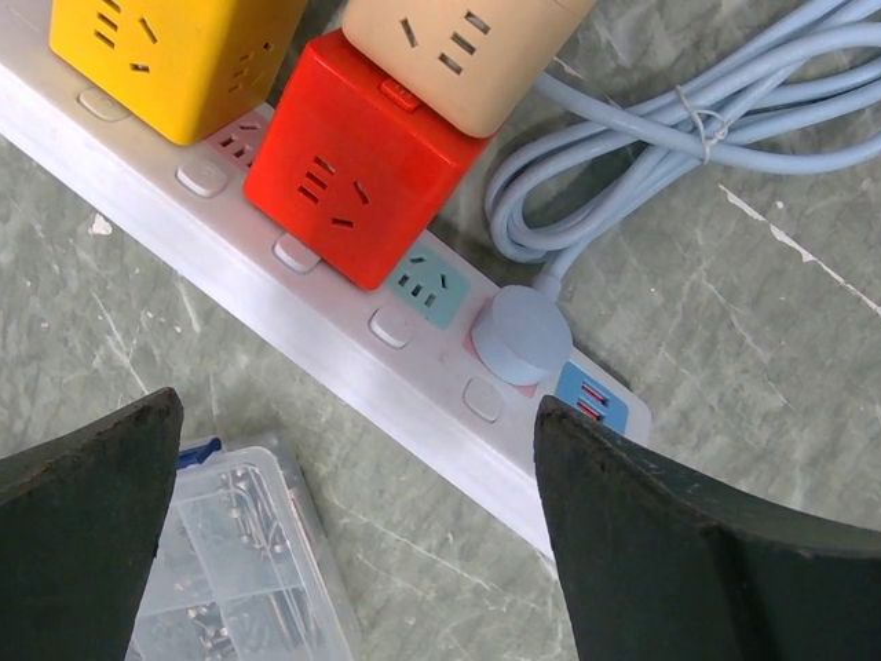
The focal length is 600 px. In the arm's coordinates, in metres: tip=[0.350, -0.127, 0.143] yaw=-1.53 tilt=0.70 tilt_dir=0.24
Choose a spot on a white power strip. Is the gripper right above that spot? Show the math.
White power strip: pixel (161, 186)
Where the gripper would land: (387, 357)
Gap right in the picture ~ -0.075 m
Gap up in the picture ~ 0.055 m
Picture right, in the arm's axes = (cos(yaw), sin(yaw)) = (cos(-1.53), sin(-1.53)) = (0.041, -0.999)
Picture up, in the arm's axes = (-sin(yaw), cos(yaw)) = (0.999, 0.041)
Move = gap right * picture right + gap up * picture up = -0.075 * (0.041, -0.999) + 0.055 * (0.999, 0.041) = (0.052, 0.077) m
Target = tip + move = (0.350, -0.127) + (0.052, 0.077) = (0.402, -0.050) m
Length of the move = sqrt(0.052**2 + 0.077**2) = 0.093 m
Lined up (within 0.02 m)? 0.093 >= 0.02, so no
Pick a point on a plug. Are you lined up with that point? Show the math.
Plug: pixel (182, 55)
Where the gripper would land: (387, 357)
Gap right in the picture ~ -0.063 m
Gap up in the picture ~ 0.094 m
Picture right, in the arm's axes = (cos(yaw), sin(yaw)) = (cos(-1.53), sin(-1.53)) = (0.041, -0.999)
Picture up, in the arm's axes = (-sin(yaw), cos(yaw)) = (0.999, 0.041)
Move = gap right * picture right + gap up * picture up = -0.063 * (0.041, -0.999) + 0.094 * (0.999, 0.041) = (0.091, 0.067) m
Target = tip + move = (0.350, -0.127) + (0.091, 0.067) = (0.441, -0.060) m
Length of the move = sqrt(0.091**2 + 0.067**2) = 0.113 m
Lined up (within 0.02 m)? 0.113 >= 0.02, so no
